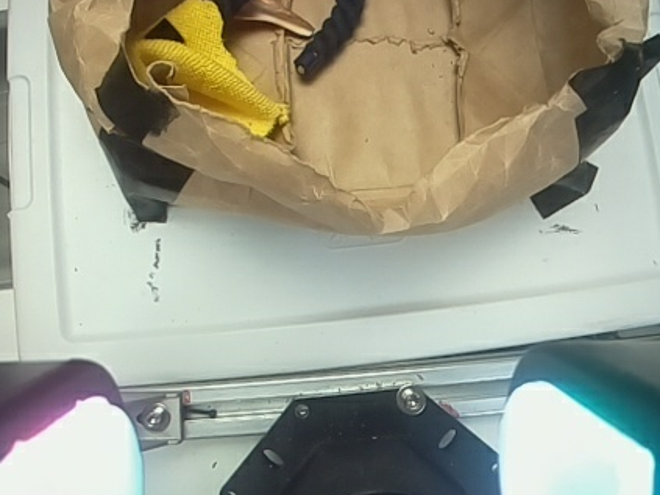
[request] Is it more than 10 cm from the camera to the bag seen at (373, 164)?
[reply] yep
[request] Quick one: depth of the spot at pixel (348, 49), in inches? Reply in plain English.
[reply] The camera sees the spot at pixel (348, 49) at a depth of 11.5 in.
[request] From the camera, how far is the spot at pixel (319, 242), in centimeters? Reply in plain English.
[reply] Seen from the camera, the spot at pixel (319, 242) lies at a depth of 29.1 cm.
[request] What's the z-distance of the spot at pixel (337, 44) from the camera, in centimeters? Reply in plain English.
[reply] In camera coordinates, the spot at pixel (337, 44) has a depth of 28.6 cm.
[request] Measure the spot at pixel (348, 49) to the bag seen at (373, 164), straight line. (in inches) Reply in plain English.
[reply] A string stretched from the spot at pixel (348, 49) to the bag seen at (373, 164) would measure 2.8 in.
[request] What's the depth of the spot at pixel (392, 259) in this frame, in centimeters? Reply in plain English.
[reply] The z-distance from the camera to the spot at pixel (392, 259) is 29.2 cm.
